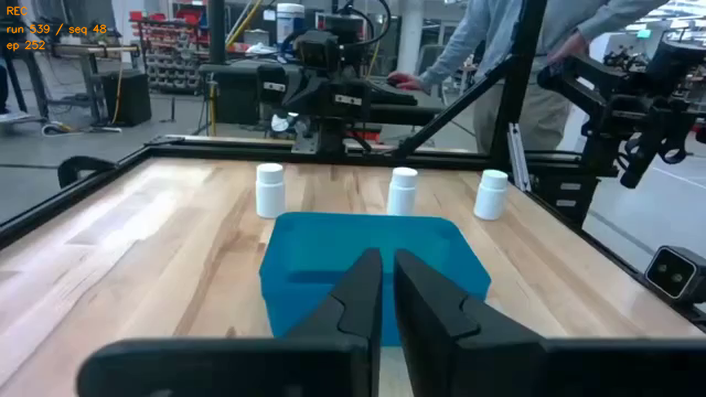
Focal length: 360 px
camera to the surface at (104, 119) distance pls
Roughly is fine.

About 339 cm.

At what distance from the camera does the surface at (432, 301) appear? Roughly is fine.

About 7 cm.

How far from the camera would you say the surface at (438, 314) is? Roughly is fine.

About 7 cm.

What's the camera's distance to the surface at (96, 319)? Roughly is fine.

About 38 cm.

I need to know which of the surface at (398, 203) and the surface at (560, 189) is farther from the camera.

The surface at (560, 189).

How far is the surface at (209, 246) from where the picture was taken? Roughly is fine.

About 53 cm.

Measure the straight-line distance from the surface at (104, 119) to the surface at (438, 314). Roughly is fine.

About 420 cm.

